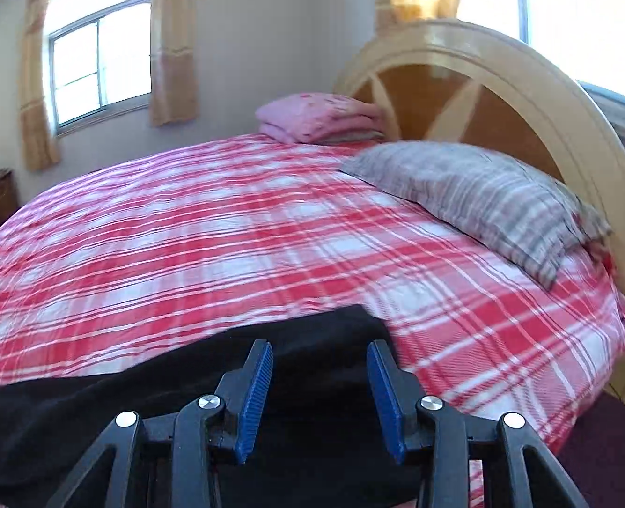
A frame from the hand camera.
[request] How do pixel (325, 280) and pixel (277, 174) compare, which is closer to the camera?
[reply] Pixel (325, 280)
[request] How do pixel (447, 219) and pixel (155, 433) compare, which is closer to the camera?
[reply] Pixel (155, 433)
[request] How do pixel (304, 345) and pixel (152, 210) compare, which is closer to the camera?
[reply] Pixel (304, 345)
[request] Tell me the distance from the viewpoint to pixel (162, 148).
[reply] 196.9 cm
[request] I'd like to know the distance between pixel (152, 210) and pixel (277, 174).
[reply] 33.6 cm
